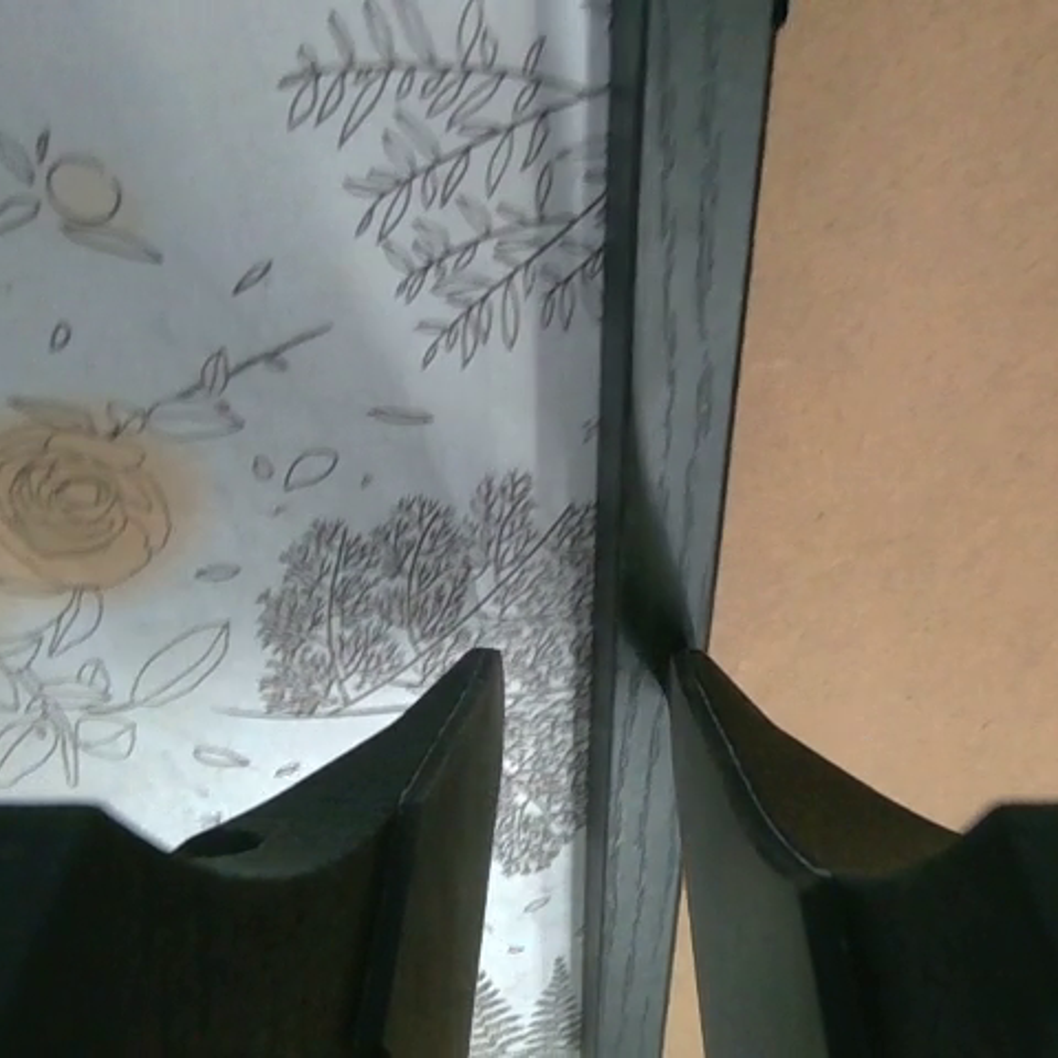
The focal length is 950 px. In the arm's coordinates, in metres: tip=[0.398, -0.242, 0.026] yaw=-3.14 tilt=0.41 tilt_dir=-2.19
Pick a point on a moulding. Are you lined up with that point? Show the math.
Moulding: pixel (679, 329)
Where the gripper would land: (572, 613)
Gap right in the picture: about 0.015 m
Gap up in the picture: about 0.050 m
Picture right, in the arm's axes = (cos(yaw), sin(yaw)) = (cos(-3.14), sin(-3.14)) = (-1.000, -0.002)
Picture up, in the arm's axes = (-sin(yaw), cos(yaw)) = (0.002, -1.000)
Move = gap right * picture right + gap up * picture up = 0.015 * (-1.000, -0.002) + 0.050 * (0.002, -1.000) = (-0.015, -0.050) m
New position = tip + move = (0.398, -0.242) + (-0.015, -0.050) = (0.383, -0.292) m
Distance to move = sqrt((-0.015)^2 + (-0.050)^2) = 0.052 m
Lined up (within 0.02 m)? 0.052 >= 0.02, so no
